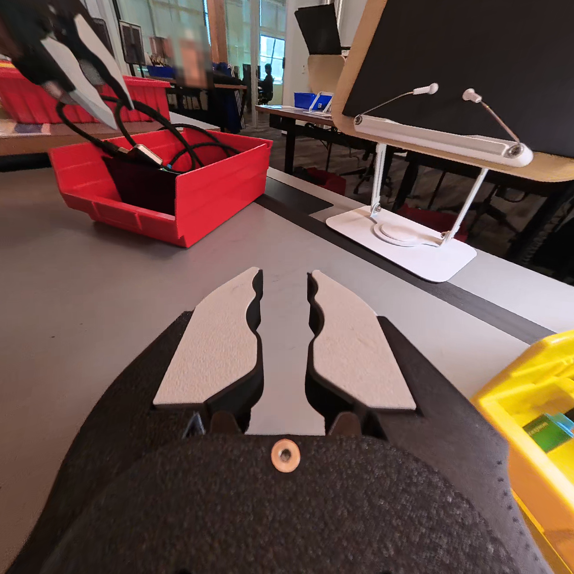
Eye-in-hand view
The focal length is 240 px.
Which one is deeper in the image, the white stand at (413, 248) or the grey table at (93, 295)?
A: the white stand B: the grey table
A
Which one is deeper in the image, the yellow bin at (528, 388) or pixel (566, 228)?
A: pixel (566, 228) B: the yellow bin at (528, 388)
A
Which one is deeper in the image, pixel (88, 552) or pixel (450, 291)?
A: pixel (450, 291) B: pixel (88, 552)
A
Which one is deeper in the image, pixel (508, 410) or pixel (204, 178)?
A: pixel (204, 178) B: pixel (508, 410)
A
